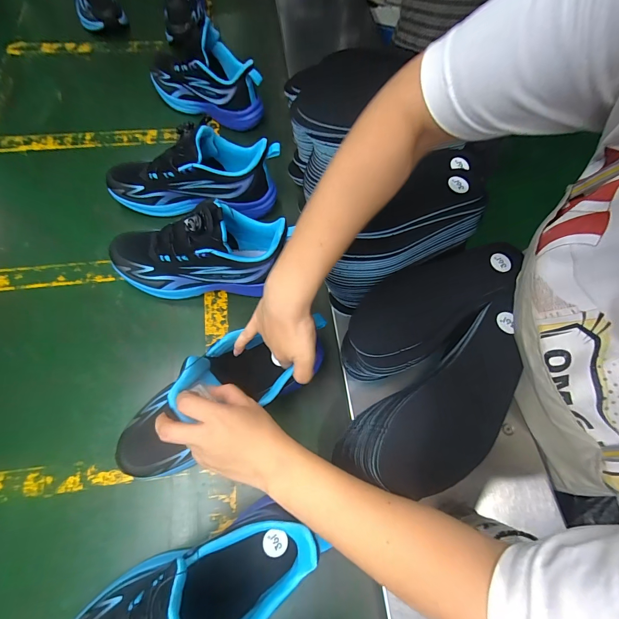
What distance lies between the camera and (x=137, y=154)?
23.61 inches

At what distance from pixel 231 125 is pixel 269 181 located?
20.2 cm

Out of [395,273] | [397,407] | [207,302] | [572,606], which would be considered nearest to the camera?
[572,606]

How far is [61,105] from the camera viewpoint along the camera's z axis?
66.5 centimetres

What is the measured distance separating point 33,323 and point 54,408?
0.461 feet

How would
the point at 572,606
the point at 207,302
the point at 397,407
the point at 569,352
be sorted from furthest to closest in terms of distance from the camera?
the point at 207,302
the point at 397,407
the point at 569,352
the point at 572,606

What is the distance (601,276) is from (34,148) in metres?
0.869

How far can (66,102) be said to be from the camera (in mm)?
672

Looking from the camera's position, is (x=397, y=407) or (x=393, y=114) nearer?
(x=393, y=114)

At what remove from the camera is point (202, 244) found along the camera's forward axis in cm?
41.6

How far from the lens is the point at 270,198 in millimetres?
551

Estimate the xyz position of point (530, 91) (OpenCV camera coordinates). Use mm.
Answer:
(139, -136, 203)

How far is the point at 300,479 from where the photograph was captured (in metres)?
0.266

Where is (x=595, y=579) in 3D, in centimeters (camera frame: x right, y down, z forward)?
(15.5, 14.6, 17.6)

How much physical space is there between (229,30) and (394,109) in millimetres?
885

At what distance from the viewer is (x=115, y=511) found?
400 millimetres

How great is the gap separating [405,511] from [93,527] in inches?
15.09

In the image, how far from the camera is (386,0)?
113.7cm

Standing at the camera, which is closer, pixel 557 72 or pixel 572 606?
pixel 572 606

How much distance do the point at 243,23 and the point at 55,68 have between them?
0.463 metres

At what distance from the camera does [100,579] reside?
373 mm

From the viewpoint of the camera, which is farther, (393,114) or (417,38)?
(417,38)

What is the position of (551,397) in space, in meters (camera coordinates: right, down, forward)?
(0.173, 0.063, 0.232)
